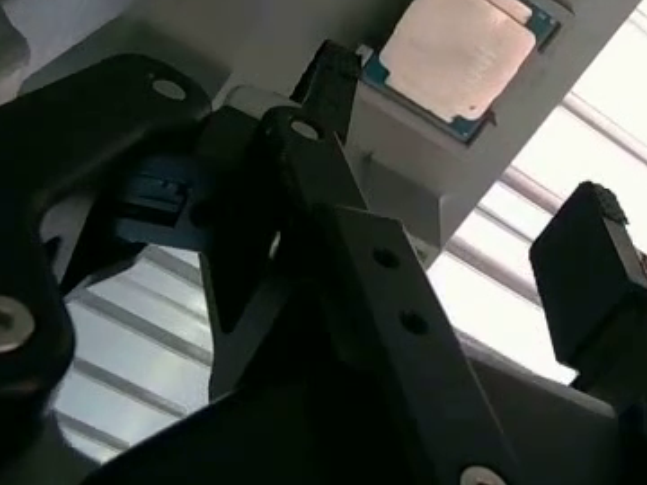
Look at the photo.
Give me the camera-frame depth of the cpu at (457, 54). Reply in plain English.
In camera coordinates, the cpu at (457, 54) has a depth of 0.234 m.
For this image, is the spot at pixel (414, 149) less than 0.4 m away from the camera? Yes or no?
yes
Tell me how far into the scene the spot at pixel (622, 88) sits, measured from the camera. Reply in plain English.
The range from the camera to the spot at pixel (622, 88) is 0.254 m.
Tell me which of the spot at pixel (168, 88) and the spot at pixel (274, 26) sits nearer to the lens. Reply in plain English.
Of the spot at pixel (168, 88) and the spot at pixel (274, 26), the one in front from the camera's view is the spot at pixel (168, 88).
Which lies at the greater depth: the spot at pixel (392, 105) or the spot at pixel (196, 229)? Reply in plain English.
For the spot at pixel (392, 105) versus the spot at pixel (196, 229), the deeper object is the spot at pixel (392, 105).
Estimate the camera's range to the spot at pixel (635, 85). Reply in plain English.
The spot at pixel (635, 85) has a depth from the camera of 0.252 m.
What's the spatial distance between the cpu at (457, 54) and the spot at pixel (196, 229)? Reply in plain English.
The actual distance between the cpu at (457, 54) and the spot at pixel (196, 229) is close to 0.152 m.
